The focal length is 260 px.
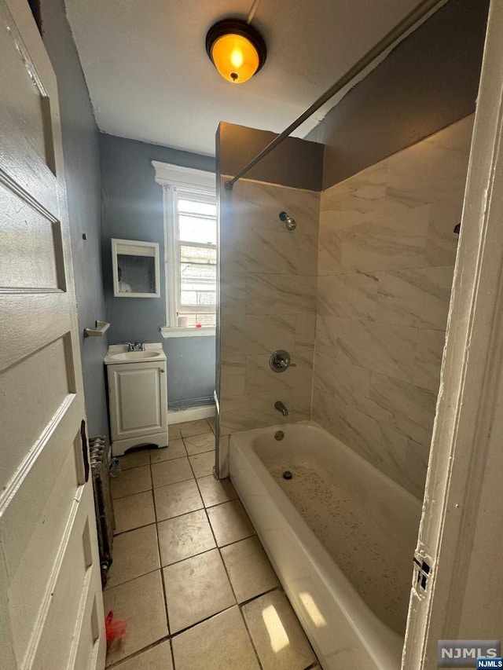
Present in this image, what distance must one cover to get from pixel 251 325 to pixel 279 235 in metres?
0.68

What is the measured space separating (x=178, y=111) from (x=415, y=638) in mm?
2742

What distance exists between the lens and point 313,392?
2072mm

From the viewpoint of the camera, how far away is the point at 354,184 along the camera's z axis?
161cm

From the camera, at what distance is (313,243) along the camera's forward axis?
6.32 ft

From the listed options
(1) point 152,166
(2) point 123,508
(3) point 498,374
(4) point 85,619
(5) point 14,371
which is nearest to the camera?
(3) point 498,374

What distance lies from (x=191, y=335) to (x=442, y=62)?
8.18 ft

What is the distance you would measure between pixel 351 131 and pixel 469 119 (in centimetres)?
75

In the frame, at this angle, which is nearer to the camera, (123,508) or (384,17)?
(384,17)

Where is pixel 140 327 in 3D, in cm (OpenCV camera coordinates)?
(-110, -8, 253)

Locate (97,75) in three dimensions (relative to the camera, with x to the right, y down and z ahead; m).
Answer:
(-0.95, -1.60, 1.57)

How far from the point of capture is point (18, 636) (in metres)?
0.37

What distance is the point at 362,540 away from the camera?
138cm

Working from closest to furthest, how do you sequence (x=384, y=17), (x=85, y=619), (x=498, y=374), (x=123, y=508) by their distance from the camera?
(x=498, y=374)
(x=85, y=619)
(x=384, y=17)
(x=123, y=508)

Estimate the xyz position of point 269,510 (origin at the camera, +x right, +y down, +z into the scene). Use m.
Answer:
(0.09, 0.89, 1.29)

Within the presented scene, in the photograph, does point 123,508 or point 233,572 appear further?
point 123,508

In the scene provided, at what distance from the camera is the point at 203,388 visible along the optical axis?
2.85 meters

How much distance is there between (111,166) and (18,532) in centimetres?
272

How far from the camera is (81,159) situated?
1.49 meters

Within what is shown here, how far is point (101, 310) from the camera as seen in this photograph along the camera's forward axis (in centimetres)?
213

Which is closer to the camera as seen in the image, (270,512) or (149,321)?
(270,512)

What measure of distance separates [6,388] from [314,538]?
1.21m

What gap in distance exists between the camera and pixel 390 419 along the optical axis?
4.77 feet
